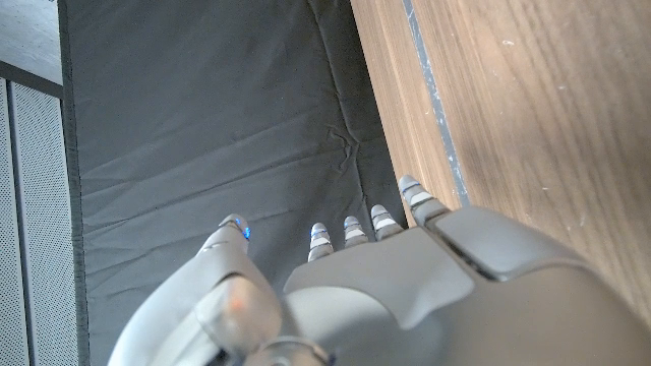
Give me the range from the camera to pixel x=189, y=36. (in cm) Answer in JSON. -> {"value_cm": 63.0}
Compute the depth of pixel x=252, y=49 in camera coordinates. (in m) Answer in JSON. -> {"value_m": 0.590}
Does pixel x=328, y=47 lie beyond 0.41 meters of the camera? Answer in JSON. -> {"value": true}
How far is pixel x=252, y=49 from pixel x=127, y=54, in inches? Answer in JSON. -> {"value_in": 15.7}
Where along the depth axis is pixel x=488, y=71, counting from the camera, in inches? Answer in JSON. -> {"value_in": 6.3}
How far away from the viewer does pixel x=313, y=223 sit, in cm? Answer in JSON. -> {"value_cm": 54.4}
